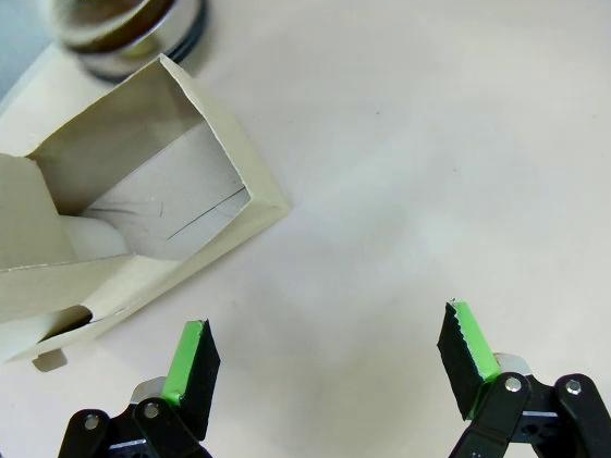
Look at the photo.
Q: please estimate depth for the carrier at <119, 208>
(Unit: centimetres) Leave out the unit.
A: 25.8
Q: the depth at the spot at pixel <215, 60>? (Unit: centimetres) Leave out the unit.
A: 25.4
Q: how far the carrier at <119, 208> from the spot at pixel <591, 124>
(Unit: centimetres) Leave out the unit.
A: 33.5
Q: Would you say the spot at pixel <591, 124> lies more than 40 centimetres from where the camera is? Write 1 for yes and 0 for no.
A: 0
